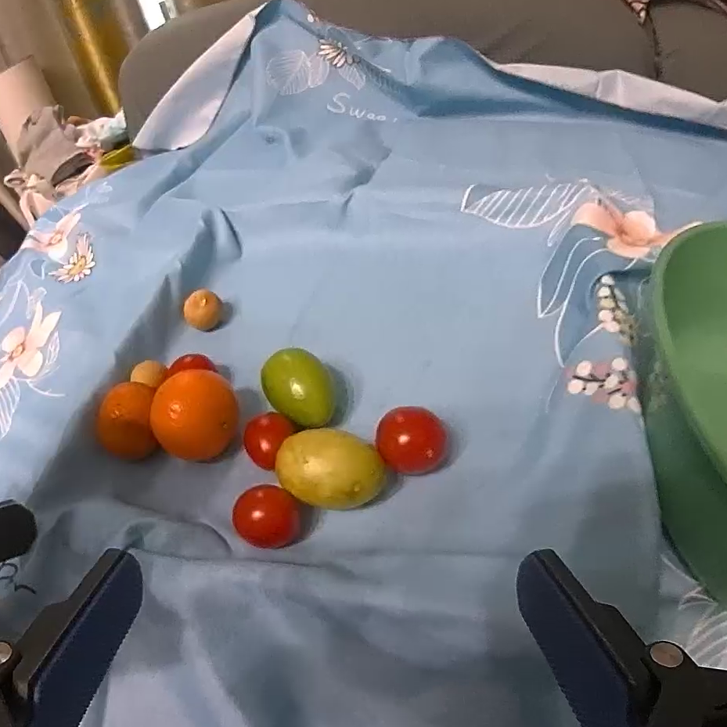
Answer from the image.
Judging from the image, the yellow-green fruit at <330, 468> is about 4.7 centimeters long.
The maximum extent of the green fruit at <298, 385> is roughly 4.5 centimeters.
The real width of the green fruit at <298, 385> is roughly 3.2 centimeters.
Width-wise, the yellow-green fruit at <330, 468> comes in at 3.3 centimeters.
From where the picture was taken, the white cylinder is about 75.6 centimeters away.
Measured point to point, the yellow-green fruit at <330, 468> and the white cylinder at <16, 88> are 122.4 centimeters apart.
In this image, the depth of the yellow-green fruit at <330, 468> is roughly 19.2 centimeters.
